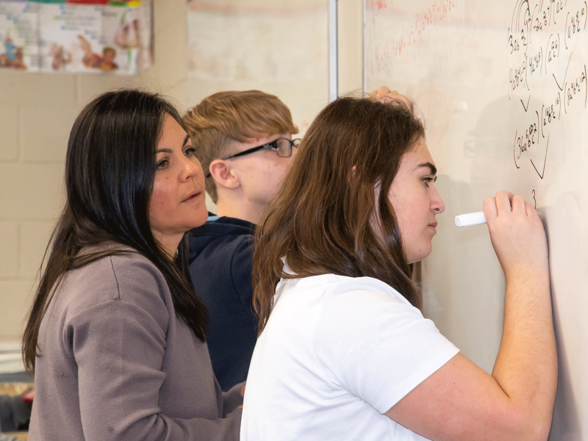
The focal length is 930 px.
- Actual length of the black eyeglasses, please. In meters, please.
= 0.16
- The boy with blond hair is how far from the camera? In meters, please.
= 1.50
- distance the navy blue shirt at (226, 294) and the boy with blond hair at (242, 203)
In meters, please.
= 0.20
